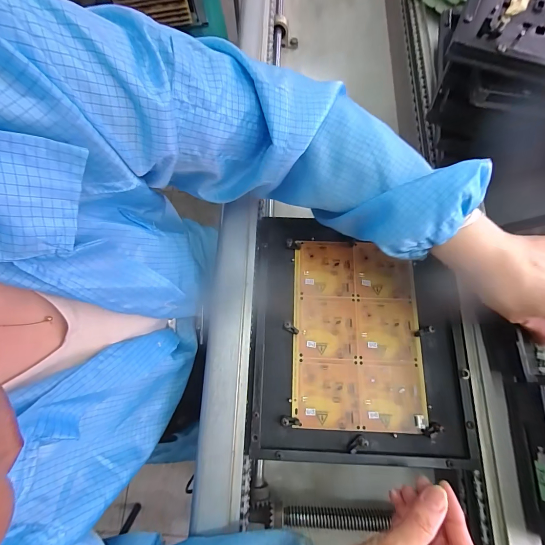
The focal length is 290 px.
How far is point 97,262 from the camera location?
0.213 m

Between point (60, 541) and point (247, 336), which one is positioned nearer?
point (60, 541)

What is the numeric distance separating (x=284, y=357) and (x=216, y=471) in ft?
0.430

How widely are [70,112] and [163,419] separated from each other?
30.3 centimetres

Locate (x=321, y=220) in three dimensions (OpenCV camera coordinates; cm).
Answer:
(5.0, -5.4, 30.0)

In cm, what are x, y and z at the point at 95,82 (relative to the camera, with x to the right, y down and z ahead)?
(-10.2, -10.9, 16.7)

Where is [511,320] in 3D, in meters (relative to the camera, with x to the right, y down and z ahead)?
(0.210, 0.042, 0.256)

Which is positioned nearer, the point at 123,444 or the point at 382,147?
the point at 382,147

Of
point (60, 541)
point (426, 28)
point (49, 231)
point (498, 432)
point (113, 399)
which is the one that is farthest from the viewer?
point (426, 28)

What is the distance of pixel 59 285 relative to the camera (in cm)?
19.0

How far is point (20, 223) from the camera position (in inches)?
6.14

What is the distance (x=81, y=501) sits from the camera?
0.227 metres

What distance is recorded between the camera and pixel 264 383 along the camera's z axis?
12.73 inches

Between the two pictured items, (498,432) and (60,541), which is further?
(498,432)

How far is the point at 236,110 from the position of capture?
22.3 centimetres

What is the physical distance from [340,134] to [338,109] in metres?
0.023

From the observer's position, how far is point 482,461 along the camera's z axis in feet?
0.975

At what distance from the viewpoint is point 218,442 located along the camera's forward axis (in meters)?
0.294

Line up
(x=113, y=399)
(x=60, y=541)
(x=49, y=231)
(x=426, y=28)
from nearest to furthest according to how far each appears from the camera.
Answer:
(x=49, y=231) → (x=60, y=541) → (x=113, y=399) → (x=426, y=28)

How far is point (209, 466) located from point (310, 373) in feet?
0.452

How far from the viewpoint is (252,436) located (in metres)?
0.297

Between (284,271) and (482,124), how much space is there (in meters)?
0.273

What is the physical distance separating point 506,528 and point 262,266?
0.361 metres
